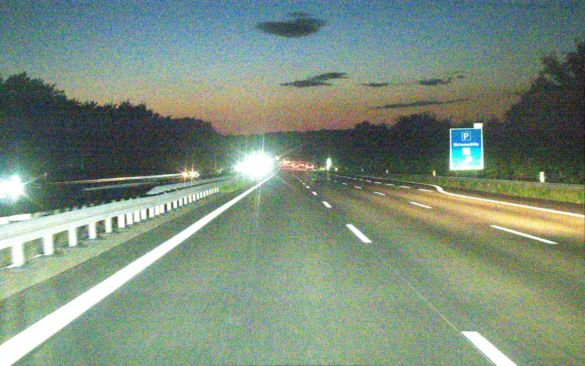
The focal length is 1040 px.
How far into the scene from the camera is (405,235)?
2318cm

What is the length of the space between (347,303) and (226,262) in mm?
5108

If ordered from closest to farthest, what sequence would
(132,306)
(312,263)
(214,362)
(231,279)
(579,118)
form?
(214,362)
(132,306)
(231,279)
(312,263)
(579,118)

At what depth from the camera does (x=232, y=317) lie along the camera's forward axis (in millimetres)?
10686

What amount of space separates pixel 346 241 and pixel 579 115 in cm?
3682

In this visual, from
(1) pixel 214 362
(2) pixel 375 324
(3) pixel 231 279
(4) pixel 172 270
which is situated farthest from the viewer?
(4) pixel 172 270

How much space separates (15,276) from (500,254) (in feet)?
28.1

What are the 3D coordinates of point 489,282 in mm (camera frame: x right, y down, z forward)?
(2658, 1364, 13955)

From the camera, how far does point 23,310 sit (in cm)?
1108

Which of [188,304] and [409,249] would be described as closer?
[188,304]

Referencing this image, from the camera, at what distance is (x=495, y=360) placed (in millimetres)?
8309

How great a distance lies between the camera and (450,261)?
16.9 meters

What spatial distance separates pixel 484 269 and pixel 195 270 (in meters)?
4.30

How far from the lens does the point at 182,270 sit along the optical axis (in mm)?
15225

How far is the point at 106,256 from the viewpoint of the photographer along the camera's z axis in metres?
17.6

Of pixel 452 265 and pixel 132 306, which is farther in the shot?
pixel 452 265

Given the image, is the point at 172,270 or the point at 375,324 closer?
the point at 375,324

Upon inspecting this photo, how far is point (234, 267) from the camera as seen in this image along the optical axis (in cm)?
1580

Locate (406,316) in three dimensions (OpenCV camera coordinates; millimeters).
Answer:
(1190, 1392, 10700)

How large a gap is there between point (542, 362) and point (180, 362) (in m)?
2.86

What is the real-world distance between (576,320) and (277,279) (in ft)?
15.3

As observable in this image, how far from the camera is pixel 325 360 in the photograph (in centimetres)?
825

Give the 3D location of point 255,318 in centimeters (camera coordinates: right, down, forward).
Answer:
(-35, 139, 1050)
